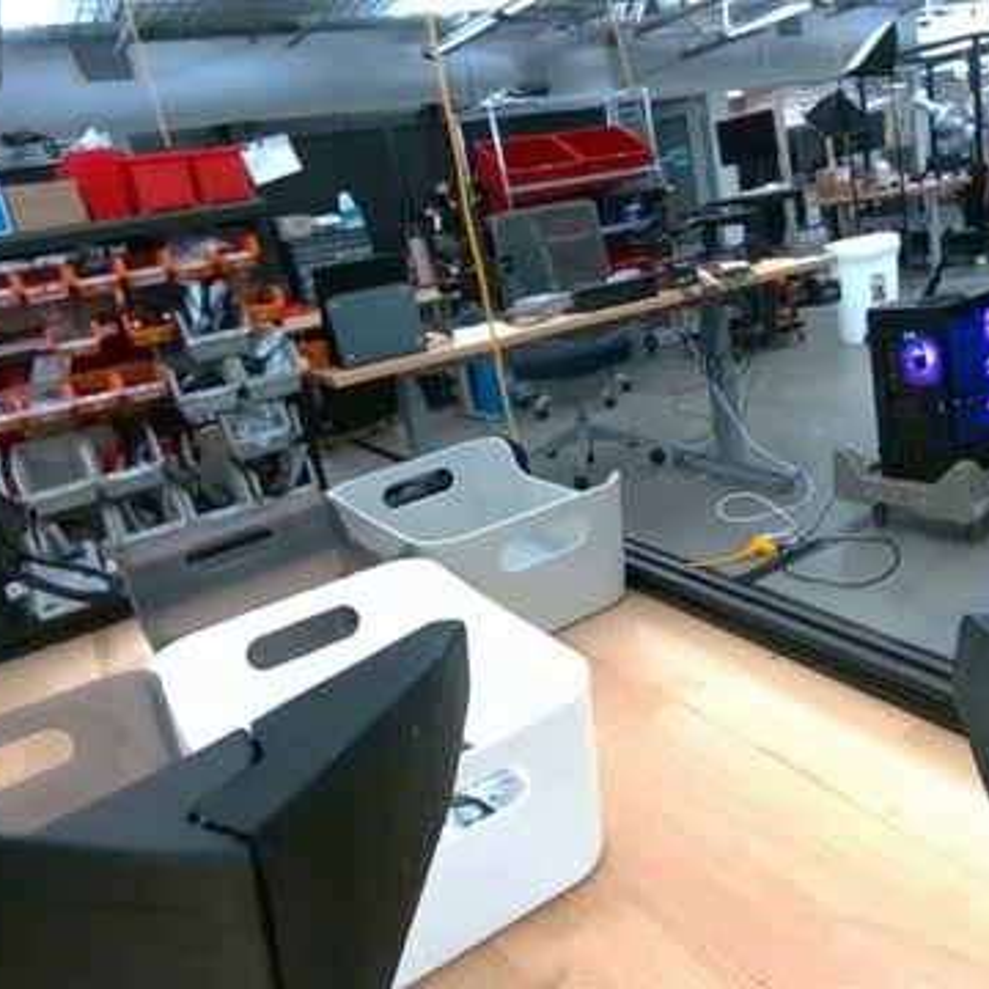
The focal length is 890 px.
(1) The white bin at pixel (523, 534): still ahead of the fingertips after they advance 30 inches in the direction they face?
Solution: No.
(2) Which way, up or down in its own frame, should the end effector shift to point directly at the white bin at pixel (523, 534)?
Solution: Down.
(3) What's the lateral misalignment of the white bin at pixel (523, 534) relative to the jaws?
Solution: Left 2.8 inches.
